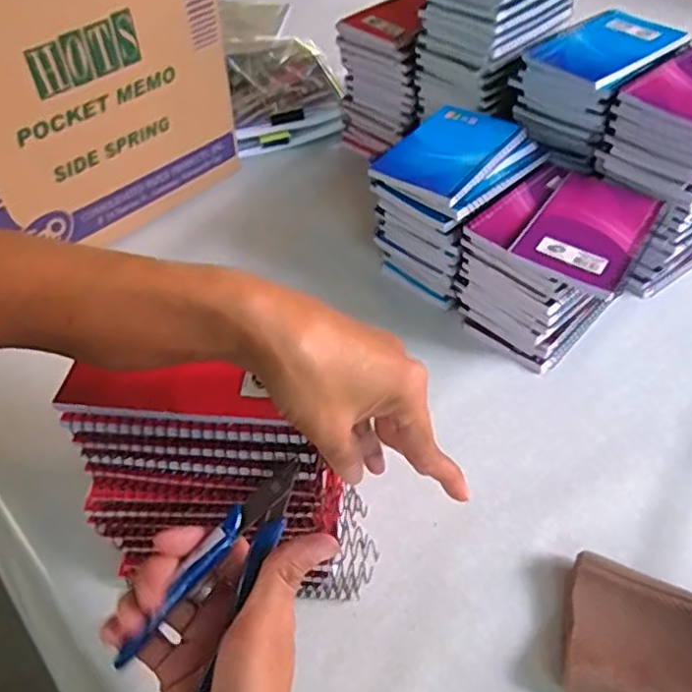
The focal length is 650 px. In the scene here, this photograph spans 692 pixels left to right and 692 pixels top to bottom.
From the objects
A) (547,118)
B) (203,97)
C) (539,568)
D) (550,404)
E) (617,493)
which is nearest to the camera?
(539,568)

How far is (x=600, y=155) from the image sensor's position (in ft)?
1.862

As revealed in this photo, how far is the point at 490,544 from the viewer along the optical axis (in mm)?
445

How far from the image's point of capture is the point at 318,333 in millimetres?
277

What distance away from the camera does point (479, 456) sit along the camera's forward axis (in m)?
0.494

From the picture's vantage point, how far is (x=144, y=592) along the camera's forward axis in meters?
0.307

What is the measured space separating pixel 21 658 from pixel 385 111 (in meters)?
1.129

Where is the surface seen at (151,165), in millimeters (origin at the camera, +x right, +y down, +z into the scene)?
(-195, -181, 658)

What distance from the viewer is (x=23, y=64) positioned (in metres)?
0.518

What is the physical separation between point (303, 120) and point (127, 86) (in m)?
0.246

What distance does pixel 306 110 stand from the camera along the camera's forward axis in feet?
2.581

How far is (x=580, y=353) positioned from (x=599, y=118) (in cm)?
20.2

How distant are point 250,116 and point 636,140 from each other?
459 mm

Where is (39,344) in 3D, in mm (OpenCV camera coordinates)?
(-123, -1, 263)

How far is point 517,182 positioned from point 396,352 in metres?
0.328

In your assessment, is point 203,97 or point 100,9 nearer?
point 100,9

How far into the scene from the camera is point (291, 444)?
34.2cm

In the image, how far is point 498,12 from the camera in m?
0.580

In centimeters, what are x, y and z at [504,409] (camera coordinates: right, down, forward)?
(13.0, 5.2, 53.1)

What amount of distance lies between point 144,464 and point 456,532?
22.0cm

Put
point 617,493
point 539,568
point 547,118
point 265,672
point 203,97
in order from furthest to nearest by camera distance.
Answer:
point 203,97, point 547,118, point 617,493, point 539,568, point 265,672

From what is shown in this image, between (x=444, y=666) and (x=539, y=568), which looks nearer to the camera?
(x=444, y=666)

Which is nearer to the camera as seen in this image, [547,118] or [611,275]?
[611,275]
